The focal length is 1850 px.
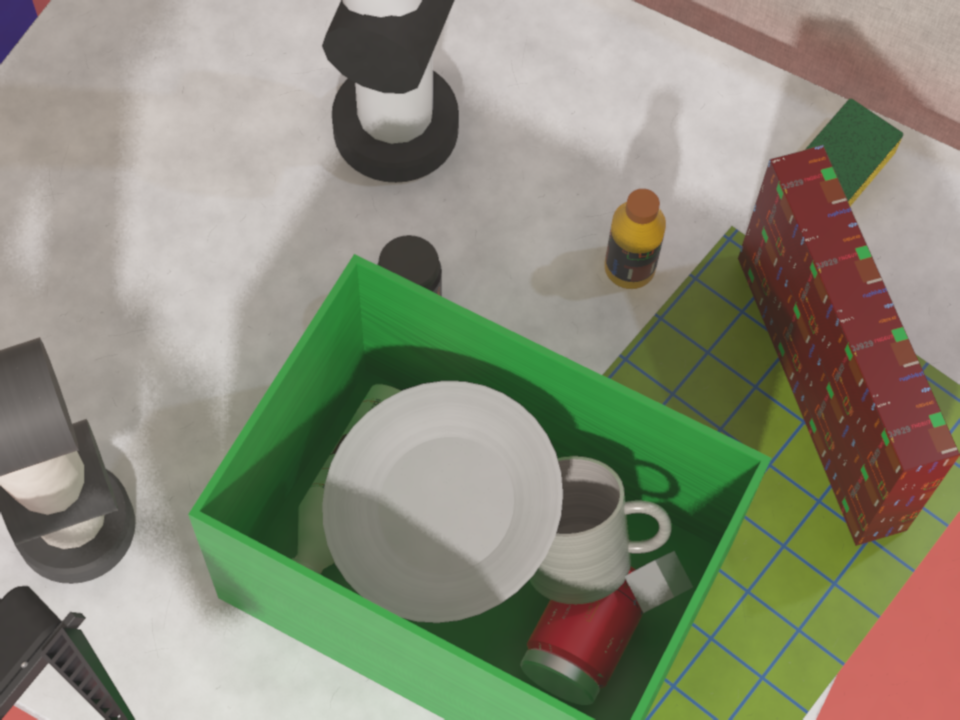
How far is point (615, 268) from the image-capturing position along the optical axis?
5.743ft

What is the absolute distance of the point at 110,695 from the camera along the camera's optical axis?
1285mm

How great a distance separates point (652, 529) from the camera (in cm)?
167.0

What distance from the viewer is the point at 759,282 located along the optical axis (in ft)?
5.712

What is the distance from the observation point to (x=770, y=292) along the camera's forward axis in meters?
1.716

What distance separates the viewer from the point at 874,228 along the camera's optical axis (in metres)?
1.808

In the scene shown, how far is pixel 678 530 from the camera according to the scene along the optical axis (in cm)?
167.0

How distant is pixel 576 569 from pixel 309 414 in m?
0.277

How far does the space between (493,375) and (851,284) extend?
31.3cm

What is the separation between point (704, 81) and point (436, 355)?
0.463 meters

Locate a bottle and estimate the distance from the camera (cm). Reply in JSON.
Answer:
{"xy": [635, 240], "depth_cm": 169.2}

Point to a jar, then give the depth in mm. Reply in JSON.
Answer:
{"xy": [581, 644], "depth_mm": 1547}

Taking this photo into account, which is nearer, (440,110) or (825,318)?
(825,318)

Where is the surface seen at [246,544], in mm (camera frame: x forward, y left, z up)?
(1429, 180, -142)

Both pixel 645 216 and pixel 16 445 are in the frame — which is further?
pixel 645 216

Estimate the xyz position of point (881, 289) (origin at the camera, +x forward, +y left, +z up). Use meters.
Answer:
(1.567, -0.340, 0.060)

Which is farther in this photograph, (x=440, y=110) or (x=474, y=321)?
(x=440, y=110)

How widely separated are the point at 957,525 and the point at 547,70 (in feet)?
3.659

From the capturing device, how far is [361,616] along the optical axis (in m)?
1.438
